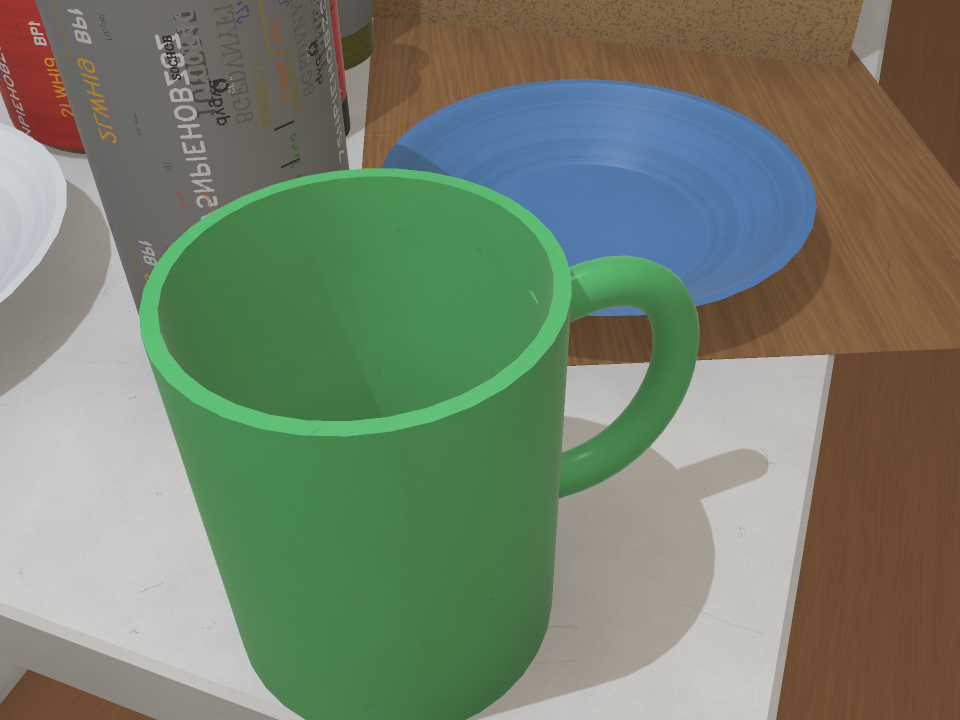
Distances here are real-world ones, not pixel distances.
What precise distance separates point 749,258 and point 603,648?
5.34 inches

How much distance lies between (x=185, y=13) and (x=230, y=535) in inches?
4.29

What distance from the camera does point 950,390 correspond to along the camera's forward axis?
143.1cm

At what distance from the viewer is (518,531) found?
0.17m

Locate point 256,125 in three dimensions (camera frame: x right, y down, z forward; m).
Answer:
(-0.051, -0.054, 0.222)

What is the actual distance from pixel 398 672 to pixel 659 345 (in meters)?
0.09

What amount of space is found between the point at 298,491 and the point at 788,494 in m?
0.14

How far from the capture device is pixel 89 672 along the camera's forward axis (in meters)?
0.23

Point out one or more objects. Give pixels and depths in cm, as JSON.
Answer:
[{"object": "plate", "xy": [629, 176], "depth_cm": 35.0}]

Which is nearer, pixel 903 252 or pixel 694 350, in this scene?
pixel 694 350

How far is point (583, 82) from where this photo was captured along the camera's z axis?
36.6 cm

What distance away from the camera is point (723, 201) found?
33.0 centimetres

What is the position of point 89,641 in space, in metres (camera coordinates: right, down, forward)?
(-0.088, 0.064, 0.218)

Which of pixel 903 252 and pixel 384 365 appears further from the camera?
pixel 903 252

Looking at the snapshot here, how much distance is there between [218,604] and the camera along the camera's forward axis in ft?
0.73

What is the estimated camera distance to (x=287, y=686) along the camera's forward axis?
0.644ft

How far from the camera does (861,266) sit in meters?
0.32

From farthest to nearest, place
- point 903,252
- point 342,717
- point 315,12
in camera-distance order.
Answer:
point 903,252
point 315,12
point 342,717
